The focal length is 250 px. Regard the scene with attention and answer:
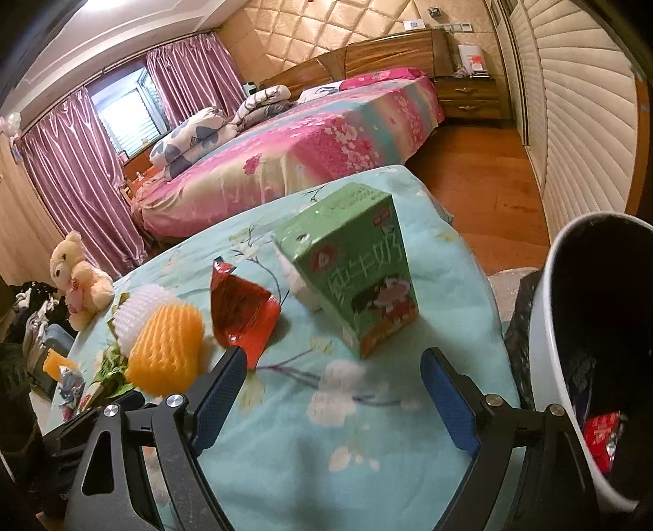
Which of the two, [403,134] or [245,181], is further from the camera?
[403,134]

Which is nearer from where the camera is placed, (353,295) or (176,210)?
(353,295)

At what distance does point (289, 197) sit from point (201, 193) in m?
0.641

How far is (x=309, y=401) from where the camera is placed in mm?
123

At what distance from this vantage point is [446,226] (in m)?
0.175

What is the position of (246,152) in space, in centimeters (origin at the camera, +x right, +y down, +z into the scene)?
(-24.2, -38.0, 64.4)

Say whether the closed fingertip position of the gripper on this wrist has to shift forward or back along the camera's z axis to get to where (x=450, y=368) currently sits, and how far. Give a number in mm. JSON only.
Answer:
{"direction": "back", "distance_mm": 43}

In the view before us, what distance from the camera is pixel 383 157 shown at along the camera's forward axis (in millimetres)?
819

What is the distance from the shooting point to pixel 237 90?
2.092 meters

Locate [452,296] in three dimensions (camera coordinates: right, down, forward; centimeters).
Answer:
(7.2, 0.8, 13.4)

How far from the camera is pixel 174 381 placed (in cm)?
13.8

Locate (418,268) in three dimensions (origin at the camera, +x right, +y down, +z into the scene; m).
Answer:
(0.058, -0.009, 0.157)

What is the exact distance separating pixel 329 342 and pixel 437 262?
86 millimetres

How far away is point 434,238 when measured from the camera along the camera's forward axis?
169mm

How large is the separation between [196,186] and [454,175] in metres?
1.125

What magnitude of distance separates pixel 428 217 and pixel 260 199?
1.740 feet

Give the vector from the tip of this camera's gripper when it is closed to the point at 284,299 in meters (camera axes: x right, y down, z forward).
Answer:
(-0.033, -0.025, 0.051)

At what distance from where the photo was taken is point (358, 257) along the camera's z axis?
10.3cm

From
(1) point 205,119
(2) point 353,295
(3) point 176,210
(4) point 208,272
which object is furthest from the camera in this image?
(1) point 205,119

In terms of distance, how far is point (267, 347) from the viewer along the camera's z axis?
156 millimetres

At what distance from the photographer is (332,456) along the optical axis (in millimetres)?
99

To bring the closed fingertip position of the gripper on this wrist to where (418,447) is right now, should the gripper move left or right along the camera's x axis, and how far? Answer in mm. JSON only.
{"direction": "right", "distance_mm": 38}

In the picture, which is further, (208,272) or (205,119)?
(205,119)

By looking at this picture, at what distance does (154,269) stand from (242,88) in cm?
288.5

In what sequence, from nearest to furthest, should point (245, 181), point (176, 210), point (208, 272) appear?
point (208, 272)
point (245, 181)
point (176, 210)

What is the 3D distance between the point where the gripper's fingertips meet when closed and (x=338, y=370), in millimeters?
11

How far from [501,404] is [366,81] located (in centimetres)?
194.5
